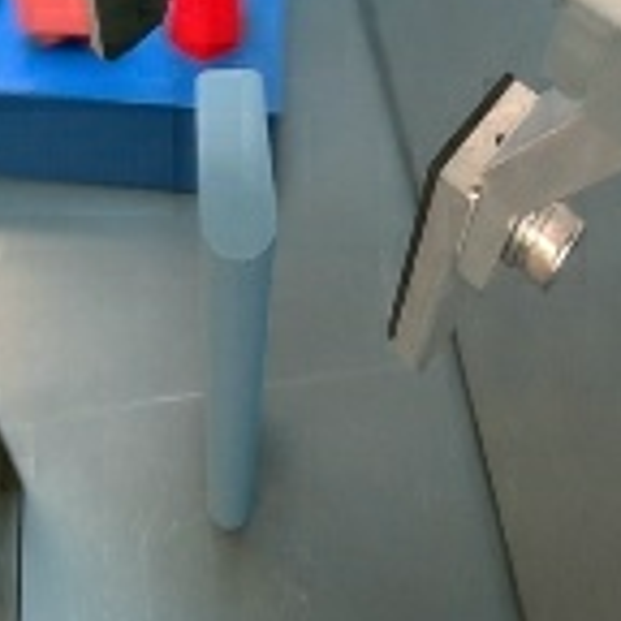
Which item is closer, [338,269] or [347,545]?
[347,545]

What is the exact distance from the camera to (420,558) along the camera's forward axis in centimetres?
29.9

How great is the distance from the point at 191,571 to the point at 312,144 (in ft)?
0.645

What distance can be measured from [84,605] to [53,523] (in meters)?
0.031

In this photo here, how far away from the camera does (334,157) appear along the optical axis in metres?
0.391

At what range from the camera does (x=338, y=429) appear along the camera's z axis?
12.59 inches

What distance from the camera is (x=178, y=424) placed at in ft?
1.019

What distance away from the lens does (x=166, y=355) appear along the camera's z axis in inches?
12.77

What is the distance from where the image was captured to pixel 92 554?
0.920 ft

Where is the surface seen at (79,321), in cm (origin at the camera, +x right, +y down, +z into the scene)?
(-11.5, 0.4, 32.6)

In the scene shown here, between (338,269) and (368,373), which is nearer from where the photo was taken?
(368,373)

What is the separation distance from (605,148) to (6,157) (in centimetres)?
32.7

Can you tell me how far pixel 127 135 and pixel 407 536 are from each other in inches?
7.85

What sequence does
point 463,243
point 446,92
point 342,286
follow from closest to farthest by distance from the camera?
1. point 463,243
2. point 342,286
3. point 446,92

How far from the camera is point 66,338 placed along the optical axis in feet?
1.056

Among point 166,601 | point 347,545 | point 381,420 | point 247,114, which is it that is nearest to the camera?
point 247,114

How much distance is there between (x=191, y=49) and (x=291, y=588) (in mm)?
202

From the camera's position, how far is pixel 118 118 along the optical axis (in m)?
0.330

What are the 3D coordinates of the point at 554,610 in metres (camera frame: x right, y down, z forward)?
(0.095, 0.089, 0.281)

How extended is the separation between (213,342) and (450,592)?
154 millimetres

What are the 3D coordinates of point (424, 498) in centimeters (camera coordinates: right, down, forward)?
(5.0, 6.3, 31.1)

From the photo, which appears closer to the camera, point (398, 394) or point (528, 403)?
point (528, 403)

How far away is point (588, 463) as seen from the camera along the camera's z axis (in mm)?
285
